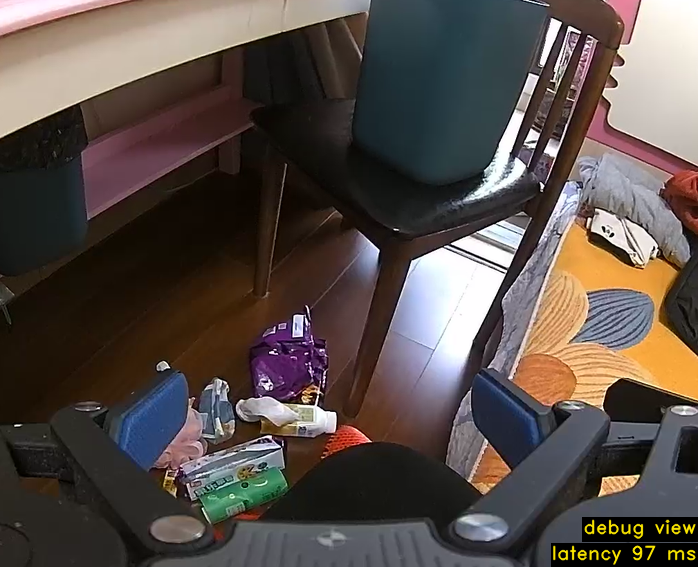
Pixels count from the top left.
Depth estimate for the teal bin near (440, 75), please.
63 centimeters.
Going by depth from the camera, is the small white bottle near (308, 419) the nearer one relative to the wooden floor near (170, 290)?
Yes.
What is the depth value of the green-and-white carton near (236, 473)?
77 centimeters.
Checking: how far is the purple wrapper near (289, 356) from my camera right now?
96 centimeters.
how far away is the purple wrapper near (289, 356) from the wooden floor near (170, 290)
35 centimeters.
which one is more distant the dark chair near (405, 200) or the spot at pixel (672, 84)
The spot at pixel (672, 84).
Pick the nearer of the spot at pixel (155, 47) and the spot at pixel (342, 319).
The spot at pixel (155, 47).
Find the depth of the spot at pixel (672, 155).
87 centimeters.
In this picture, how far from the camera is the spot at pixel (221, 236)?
128 centimeters.
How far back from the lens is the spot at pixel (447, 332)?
114 centimeters.
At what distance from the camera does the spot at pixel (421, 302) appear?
120 centimeters.
